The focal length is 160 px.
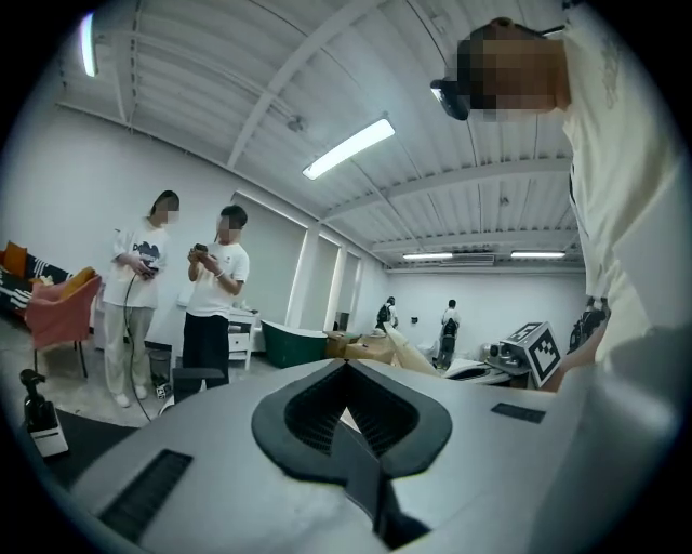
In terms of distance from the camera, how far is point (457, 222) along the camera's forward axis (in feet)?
8.58

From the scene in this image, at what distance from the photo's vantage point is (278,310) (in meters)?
2.88

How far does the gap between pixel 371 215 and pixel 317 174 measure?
1.58m

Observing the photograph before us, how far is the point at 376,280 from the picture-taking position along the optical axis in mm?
5072

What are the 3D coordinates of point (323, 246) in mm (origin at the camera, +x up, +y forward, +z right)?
(719, 3660, -545)

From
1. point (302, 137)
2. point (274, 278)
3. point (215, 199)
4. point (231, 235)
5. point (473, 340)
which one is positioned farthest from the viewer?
point (473, 340)

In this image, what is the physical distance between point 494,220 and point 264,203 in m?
4.10

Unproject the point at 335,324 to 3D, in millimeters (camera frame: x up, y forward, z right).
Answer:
(-1143, 3888, -292)

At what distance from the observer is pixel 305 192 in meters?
2.68

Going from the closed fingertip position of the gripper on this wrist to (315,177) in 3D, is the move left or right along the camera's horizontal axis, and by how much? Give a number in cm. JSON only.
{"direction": "left", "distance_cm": 41.5}

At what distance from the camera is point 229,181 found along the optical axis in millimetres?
2088

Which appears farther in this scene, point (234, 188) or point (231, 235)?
point (234, 188)

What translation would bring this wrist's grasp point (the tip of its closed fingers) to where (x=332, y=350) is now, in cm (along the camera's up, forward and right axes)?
(-132.8, 282.2, -29.6)

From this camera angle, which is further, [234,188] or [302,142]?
[234,188]

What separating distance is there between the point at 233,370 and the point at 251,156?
3.02 metres

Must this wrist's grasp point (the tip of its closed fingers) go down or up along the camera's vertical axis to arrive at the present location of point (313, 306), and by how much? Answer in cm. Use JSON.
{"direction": "down", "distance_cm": 58.9}

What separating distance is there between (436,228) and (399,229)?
2.565 ft

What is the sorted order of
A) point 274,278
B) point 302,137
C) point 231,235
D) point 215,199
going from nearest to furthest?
point 231,235 → point 302,137 → point 215,199 → point 274,278

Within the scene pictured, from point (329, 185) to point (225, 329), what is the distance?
2441 mm

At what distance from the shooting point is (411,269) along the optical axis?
4.76 m

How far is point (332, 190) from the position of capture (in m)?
2.57

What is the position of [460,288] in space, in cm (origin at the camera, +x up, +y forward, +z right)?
(-30.4, 401.2, 313.4)

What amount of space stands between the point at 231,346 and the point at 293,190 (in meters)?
2.65

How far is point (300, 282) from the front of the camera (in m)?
3.10

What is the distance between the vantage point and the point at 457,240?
2993 mm

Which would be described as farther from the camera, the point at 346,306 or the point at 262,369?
the point at 346,306

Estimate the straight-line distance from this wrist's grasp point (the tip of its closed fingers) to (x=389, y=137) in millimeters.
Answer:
2118
